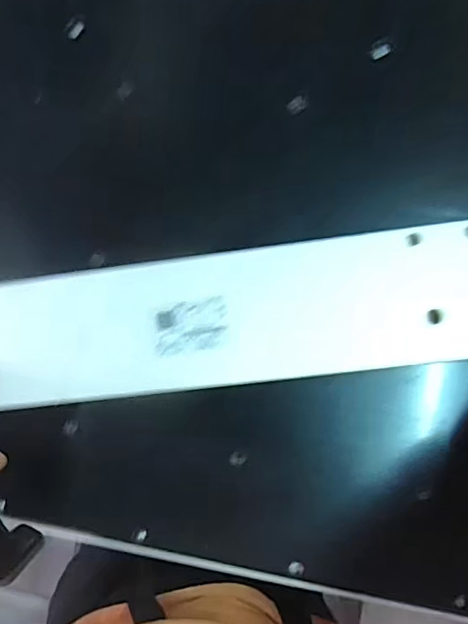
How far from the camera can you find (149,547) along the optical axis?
39.4cm

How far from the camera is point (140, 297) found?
40.5cm

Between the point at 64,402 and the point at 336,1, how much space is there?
0.38m

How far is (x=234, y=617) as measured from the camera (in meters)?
0.46

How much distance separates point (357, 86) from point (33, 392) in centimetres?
36.1

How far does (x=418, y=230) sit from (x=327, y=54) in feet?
0.54

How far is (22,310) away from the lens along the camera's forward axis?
406 millimetres

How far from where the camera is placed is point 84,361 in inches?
15.89

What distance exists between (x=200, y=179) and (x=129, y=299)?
14.6 cm

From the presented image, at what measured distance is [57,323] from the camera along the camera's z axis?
0.41m

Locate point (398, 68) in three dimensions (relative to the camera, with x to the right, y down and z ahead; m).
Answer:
(0.123, -0.184, 0.459)

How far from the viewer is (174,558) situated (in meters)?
0.39

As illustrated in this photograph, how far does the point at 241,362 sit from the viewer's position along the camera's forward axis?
396mm

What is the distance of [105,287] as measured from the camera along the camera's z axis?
16.15 inches

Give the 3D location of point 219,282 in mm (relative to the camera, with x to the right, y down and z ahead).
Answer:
(-15, -18, 405)

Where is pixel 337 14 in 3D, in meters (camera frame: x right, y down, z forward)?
(0.075, -0.225, 0.457)
